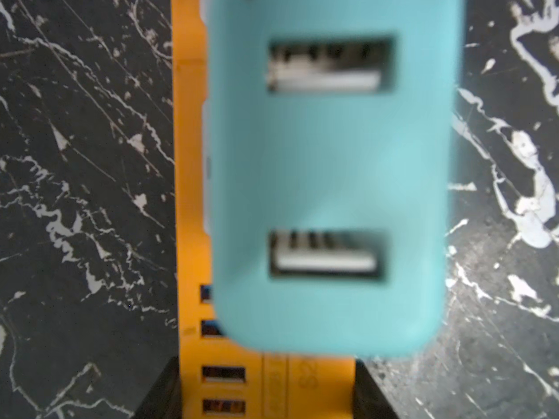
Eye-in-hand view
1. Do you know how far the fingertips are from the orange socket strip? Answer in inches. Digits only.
0.7
